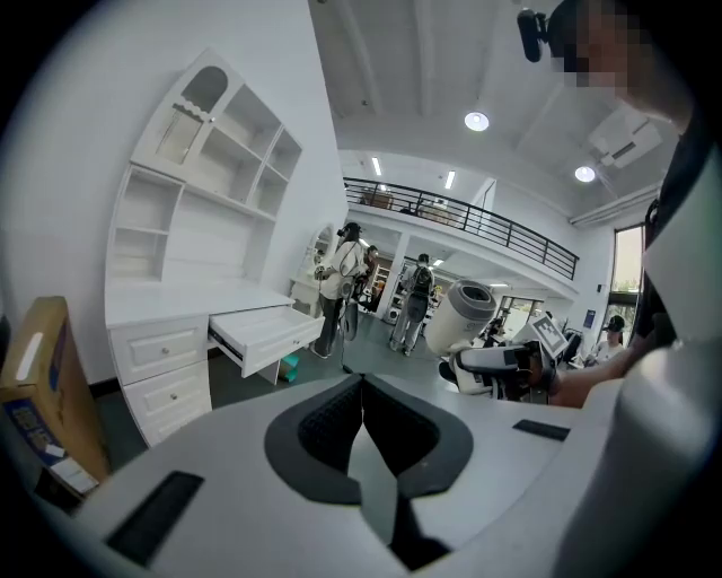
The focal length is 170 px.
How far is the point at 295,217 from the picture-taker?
1.650 meters

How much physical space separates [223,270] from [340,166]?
77.76 inches

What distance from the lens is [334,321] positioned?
73.86 inches

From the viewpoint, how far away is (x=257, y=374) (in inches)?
49.54

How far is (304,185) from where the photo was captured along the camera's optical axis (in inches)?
62.16

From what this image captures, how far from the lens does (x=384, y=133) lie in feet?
12.115

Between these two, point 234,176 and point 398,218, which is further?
point 398,218

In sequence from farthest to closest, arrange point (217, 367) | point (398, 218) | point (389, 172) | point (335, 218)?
point (389, 172) > point (398, 218) > point (335, 218) > point (217, 367)

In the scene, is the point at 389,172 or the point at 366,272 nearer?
the point at 366,272

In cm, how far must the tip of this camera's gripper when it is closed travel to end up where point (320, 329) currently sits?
102.2

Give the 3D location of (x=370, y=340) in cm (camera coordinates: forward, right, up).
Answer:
(288.5, 17.1, -88.9)

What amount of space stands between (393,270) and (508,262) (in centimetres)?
308.5

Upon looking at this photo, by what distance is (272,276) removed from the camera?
164.1cm

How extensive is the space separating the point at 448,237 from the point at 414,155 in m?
2.678

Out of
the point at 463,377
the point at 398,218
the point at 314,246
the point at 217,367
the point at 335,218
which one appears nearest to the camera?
the point at 463,377

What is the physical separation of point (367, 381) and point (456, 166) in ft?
19.299

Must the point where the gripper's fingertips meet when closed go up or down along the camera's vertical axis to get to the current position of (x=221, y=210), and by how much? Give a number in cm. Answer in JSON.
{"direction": "up", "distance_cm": 59.5}

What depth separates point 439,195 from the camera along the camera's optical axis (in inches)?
161.71

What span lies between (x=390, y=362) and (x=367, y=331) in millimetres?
1028

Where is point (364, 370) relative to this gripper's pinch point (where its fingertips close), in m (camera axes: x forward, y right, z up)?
(1.807, 0.042, -0.921)

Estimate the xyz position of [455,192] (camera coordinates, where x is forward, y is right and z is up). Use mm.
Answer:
(4938, 3235, 3327)

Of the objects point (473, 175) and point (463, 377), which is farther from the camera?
point (473, 175)

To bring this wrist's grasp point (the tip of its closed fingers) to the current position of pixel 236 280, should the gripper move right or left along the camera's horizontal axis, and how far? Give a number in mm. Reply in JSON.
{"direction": "left", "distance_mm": 943}

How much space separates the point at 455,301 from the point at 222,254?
4.720ft

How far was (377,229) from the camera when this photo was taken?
182.79 inches

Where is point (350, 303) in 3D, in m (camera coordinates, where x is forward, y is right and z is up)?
(1.814, -0.112, -0.148)

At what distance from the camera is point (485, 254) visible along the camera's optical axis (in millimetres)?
3724
